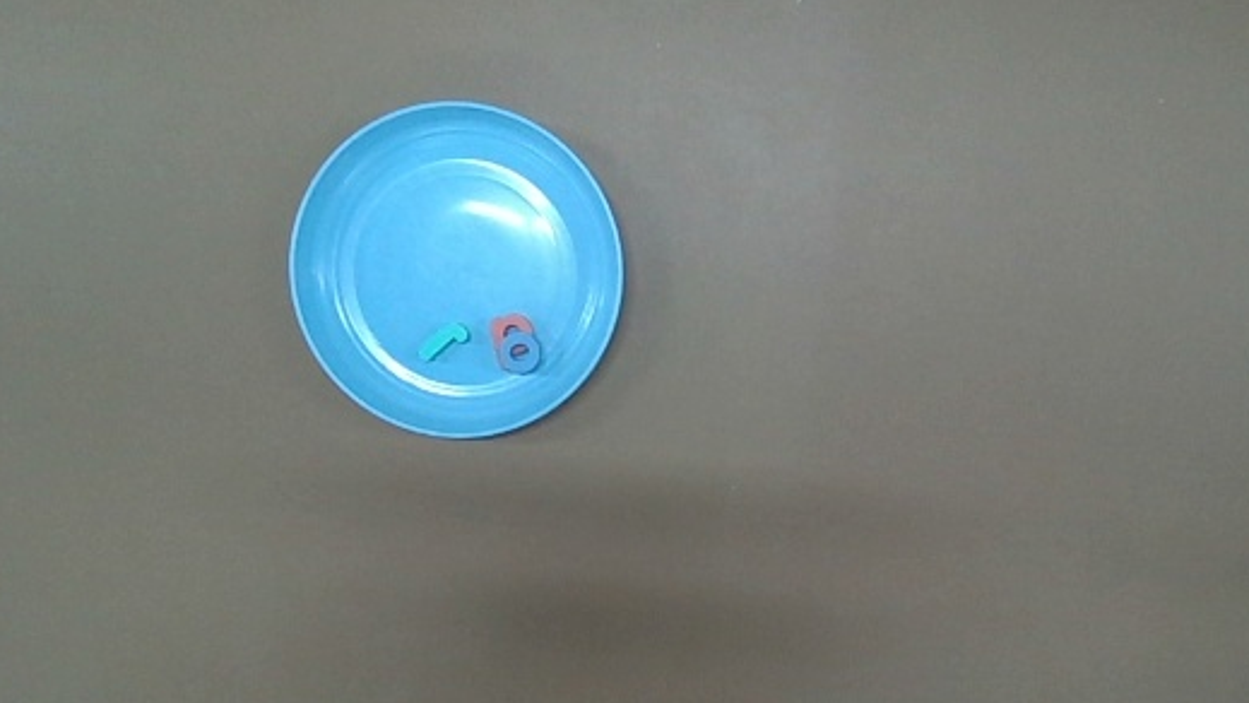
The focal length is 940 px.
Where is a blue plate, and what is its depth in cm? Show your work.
Location: (451, 222)
Endpoints: (457, 104), (457, 436)
Size in the image = 436 - 104 = 332 px
True size ≈ 19.8 cm
Distance = focal length × true size / size in the image = 940 × 19.8 / 332 = 56.1 cm
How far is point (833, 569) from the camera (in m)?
0.60
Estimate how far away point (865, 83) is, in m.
0.57
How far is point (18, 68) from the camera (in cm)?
57.0
